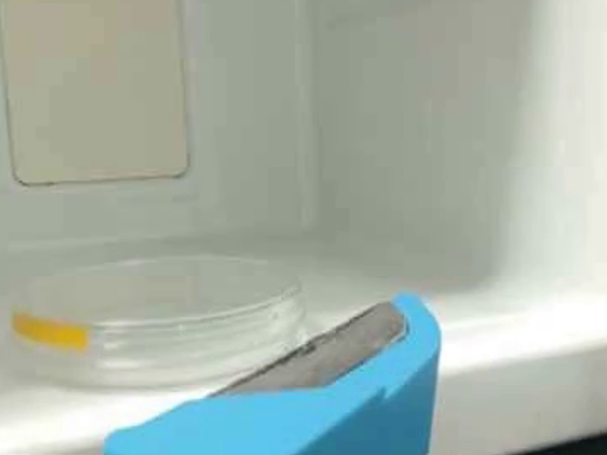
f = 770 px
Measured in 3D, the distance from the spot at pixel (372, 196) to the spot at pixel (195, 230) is 11.4 cm.
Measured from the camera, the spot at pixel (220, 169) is 45.1 cm away.
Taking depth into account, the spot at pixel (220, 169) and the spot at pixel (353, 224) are 8.7 cm apart.
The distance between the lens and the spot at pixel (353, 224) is 42.7 cm.
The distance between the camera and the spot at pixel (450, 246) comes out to 33.2 cm.
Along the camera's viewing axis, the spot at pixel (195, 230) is 45.3 cm out.
